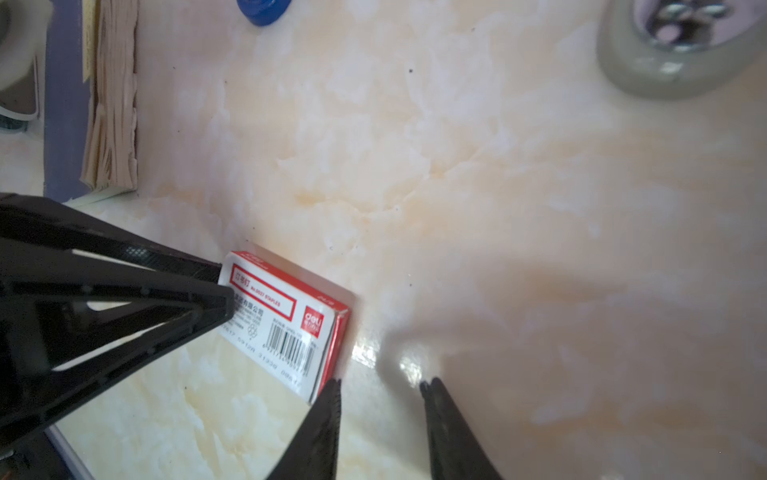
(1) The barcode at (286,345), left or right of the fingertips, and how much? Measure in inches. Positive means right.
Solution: -1.6
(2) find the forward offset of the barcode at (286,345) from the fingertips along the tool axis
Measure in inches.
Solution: 1.0
